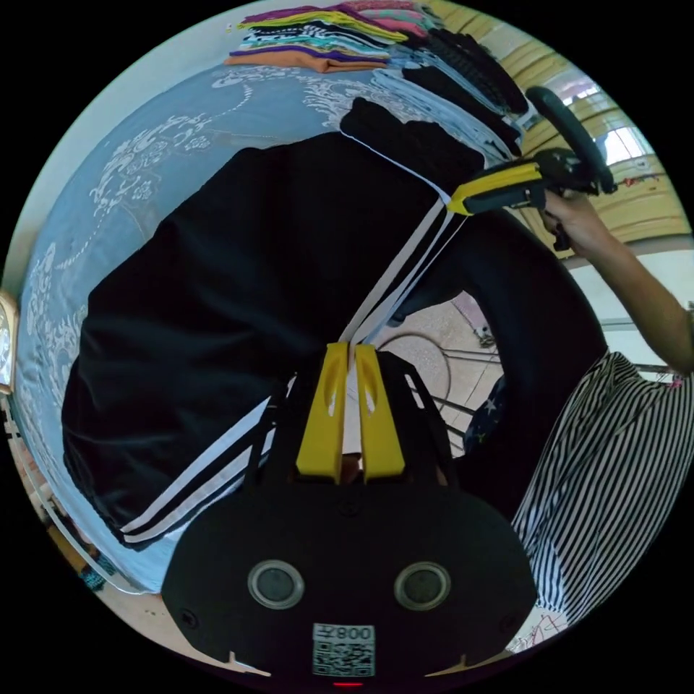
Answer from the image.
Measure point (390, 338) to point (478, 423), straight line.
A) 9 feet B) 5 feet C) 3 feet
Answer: C) 3 feet
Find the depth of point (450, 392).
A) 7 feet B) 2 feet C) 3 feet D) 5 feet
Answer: D) 5 feet
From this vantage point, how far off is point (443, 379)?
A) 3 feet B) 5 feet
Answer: B) 5 feet
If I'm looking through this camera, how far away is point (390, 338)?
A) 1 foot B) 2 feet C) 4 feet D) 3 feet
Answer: C) 4 feet
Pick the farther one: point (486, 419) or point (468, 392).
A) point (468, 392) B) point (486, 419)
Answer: A) point (468, 392)
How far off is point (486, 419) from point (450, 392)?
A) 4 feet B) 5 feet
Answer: A) 4 feet
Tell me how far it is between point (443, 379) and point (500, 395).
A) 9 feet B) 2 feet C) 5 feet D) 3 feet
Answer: D) 3 feet
